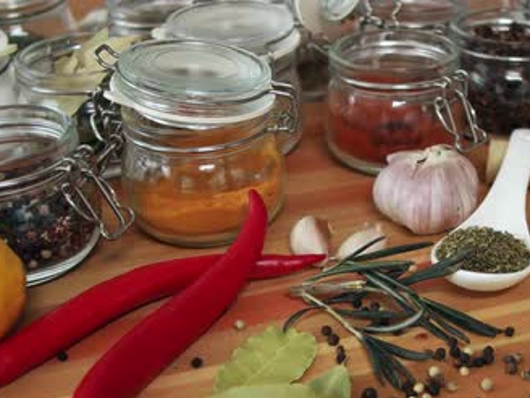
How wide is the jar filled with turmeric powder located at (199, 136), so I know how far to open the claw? 6.6 cm
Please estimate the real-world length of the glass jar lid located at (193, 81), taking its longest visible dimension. 6.0 cm
